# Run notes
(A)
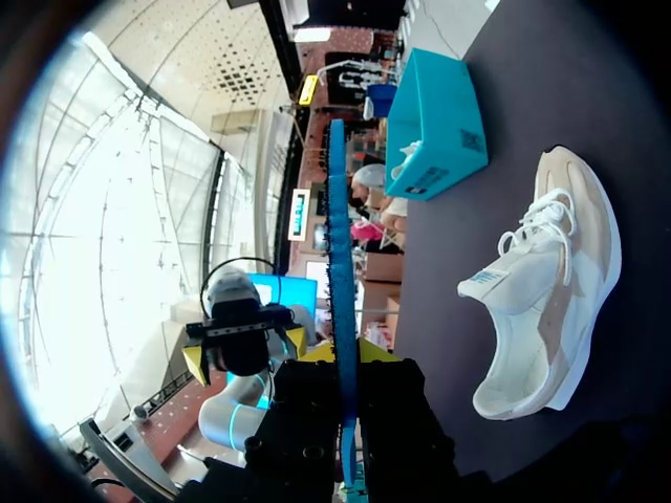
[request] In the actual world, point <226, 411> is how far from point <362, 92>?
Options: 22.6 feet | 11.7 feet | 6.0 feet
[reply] 22.6 feet
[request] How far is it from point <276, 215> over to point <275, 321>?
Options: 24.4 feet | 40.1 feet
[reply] 24.4 feet
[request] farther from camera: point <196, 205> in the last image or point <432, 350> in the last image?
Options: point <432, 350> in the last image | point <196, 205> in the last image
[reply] point <196, 205> in the last image
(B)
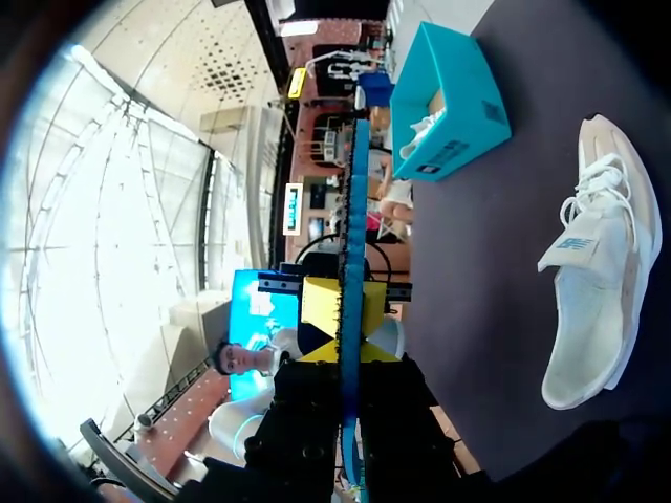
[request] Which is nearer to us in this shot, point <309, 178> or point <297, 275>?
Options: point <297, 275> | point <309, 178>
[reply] point <297, 275>
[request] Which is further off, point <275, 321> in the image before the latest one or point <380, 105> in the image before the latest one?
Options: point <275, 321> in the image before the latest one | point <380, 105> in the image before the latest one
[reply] point <380, 105> in the image before the latest one
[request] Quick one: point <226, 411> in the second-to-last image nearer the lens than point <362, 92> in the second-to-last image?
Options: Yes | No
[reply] Yes
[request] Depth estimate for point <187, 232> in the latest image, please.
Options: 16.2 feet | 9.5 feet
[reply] 16.2 feet
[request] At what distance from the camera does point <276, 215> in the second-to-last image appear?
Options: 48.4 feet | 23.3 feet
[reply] 23.3 feet
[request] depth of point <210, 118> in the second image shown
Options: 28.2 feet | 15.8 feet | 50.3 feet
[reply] 15.8 feet
